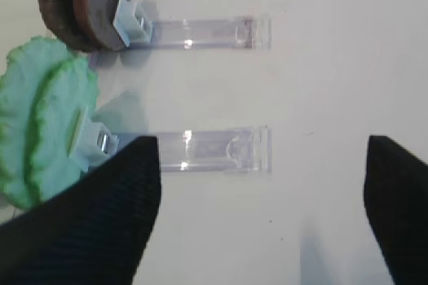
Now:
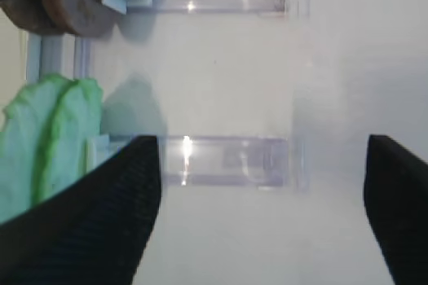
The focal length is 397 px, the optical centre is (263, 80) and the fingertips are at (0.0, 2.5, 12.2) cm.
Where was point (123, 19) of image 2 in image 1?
[124, 52]
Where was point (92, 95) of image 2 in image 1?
[92, 80]
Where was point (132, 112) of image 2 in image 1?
[120, 118]
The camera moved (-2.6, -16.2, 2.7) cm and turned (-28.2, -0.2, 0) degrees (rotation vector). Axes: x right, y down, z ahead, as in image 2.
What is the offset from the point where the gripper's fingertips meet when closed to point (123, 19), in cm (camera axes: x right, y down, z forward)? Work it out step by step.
Match in image 1: (124, 52)
Lens distortion: small
Corrected for the turn = (124, 52) rotated by (28.2, 0.2, 0) degrees = (101, -170)
Shift in y = -170 − 19 = -189 px
Pixels from centre = -170 − 80 = -250 px
Depth = (focal length × move down − pixels from centre × move ahead) / shift = (397 × (-16.2) − (-250) × 2.7) / (-189) = (-6431.4 − (-675)) / (-189) = -5756.4 / (-189) = 30.5 cm
Right of the camera = (x − centre x) × depth / focal length = (123 − 263) × 30.5 / 397 = -10.8 cm
Down from the camera = (y − centre y) × depth / focal length = (19 − 80) × 30.5 / 397 = -4.7 cm
Offset = (right, down, depth) − fingertips = (-10.8, -4.7, 30.5) − (0.0, 2.5, 12.2) = (-10.8, -7.2, 18.3) cm
Between the fingers? no
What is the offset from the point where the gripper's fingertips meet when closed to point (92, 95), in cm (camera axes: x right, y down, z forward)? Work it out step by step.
Match in image 1: (92, 80)
Lens distortion: small
Corrected for the turn = (92, 80) rotated by (28.2, 0.2, 0) degrees = (71, -133)
Shift in y = -133 − 95 = -228 px
Pixels from centre = -133 − 80 = -213 px
Depth = (focal length × move down − pixels from centre × move ahead) / shift = (397 × (-16.2) − (-213) × 2.7) / (-228) = (-6431.4 − (-575.1)) / (-228) = -5856.3 / (-228) = 25.7 cm
Right of the camera = (x − centre x) × depth / focal length = (92 − 263) × 25.7 / 397 = -11.1 cm
Down from the camera = (y − centre y) × depth / focal length = (95 − 80) × 25.7 / 397 = 1.0 cm
Offset = (right, down, depth) − fingertips = (-11.1, 1.0, 25.7) − (0.0, 2.5, 12.2) = (-11.1, -1.5, 13.5) cm
Between the fingers? no
